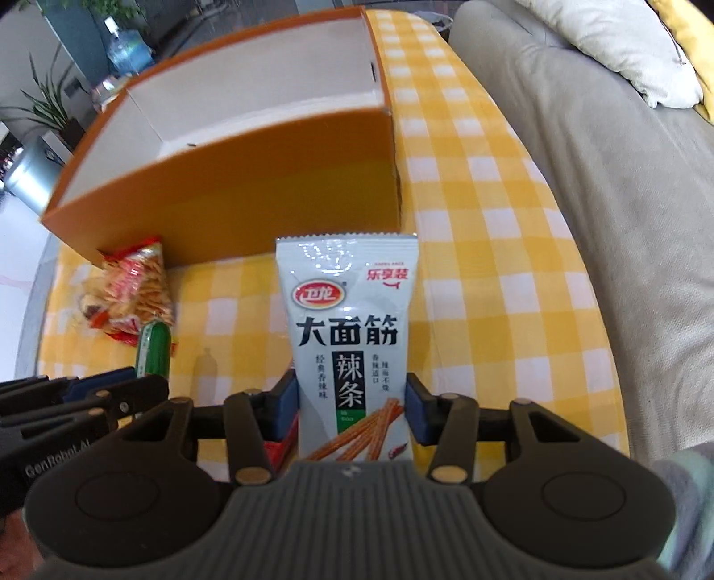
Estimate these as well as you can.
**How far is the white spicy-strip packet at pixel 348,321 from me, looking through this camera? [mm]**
125

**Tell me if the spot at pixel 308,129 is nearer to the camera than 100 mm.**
No

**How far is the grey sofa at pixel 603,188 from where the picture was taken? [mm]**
306

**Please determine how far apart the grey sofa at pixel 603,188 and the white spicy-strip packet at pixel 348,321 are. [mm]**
385

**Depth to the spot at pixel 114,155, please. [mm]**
274

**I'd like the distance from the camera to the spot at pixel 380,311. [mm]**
124

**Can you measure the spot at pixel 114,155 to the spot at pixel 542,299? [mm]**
434

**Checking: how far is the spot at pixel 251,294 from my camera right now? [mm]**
250

